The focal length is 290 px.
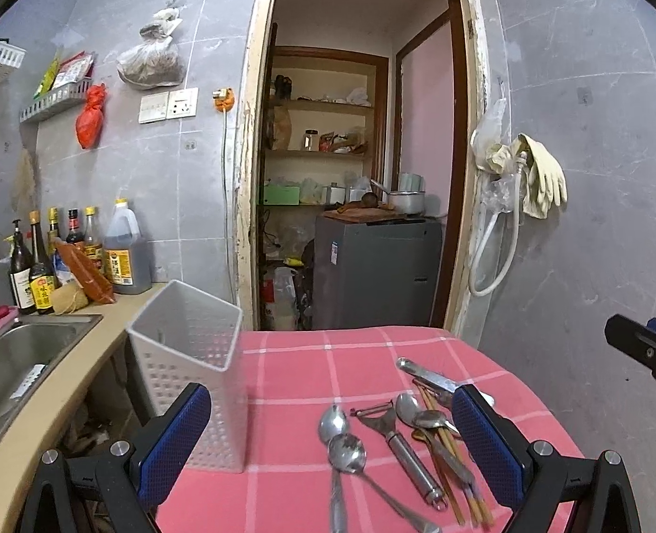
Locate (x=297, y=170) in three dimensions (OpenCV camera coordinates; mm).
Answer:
(-226, -716, 2073)

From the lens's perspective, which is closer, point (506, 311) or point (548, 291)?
point (548, 291)

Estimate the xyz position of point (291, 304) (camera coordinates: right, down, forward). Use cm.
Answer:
(-22.1, 23.2, 177.2)

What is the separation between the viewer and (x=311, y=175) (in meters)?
2.10

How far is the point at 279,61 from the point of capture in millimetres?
1738

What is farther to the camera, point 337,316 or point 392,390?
point 337,316

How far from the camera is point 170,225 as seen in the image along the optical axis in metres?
0.72

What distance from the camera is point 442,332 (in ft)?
1.67

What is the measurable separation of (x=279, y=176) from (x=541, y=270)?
179.9cm

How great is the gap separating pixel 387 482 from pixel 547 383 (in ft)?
2.37

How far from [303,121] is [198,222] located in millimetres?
1591

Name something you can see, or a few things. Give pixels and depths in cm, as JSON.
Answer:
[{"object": "pink checked tablecloth", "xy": [299, 371], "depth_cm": 39.8}, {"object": "beige counter", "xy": [99, 333], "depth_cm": 44.3}, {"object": "knife", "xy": [431, 378], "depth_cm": 38.7}, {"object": "doorway", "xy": [360, 162], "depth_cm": 213.5}, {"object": "grey fridge", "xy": [374, 276], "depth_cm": 127.0}, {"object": "metal peeler", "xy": [403, 442], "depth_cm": 27.0}]

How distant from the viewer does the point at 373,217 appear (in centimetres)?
126.3

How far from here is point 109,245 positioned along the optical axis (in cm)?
61.5

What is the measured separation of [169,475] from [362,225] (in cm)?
117.3

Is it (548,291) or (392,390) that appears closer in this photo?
(392,390)

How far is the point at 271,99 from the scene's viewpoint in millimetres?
1789

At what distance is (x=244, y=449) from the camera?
0.817 ft
